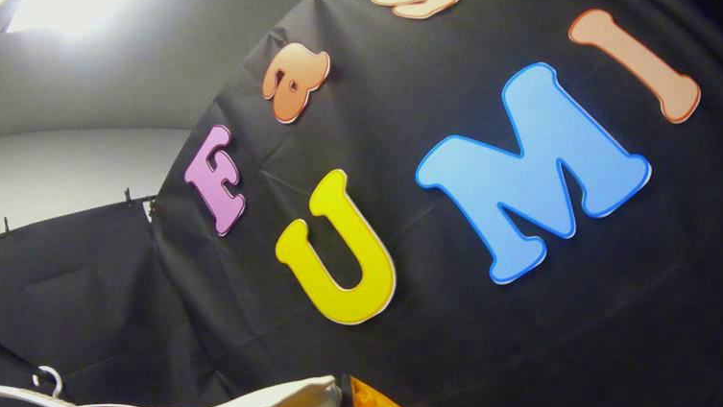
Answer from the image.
### Tell me by how much the spot at pixel 211,283 is farther from the camera than the spot at pixel 481,270.
[a] 35.0 centimeters
[b] 17.4 centimeters
[c] 8.6 centimeters
a

### The spot at pixel 373,184 or the spot at pixel 163,141: which one is farther away from the camera?
[a] the spot at pixel 373,184
[b] the spot at pixel 163,141
b

### Where along the depth axis is the spot at pixel 471,350, counting from the camera?
[a] 93.5 centimeters
[b] 47.0 centimeters
b

### what depth is the spot at pixel 414,172 at
[a] 17.7 centimeters
[b] 31.2 centimeters
[c] 96.8 centimeters
[d] 55.0 centimeters
d

### Does the spot at pixel 363,297 sit beyond the 100 centimeters mark from the camera?
[a] Yes
[b] No
b

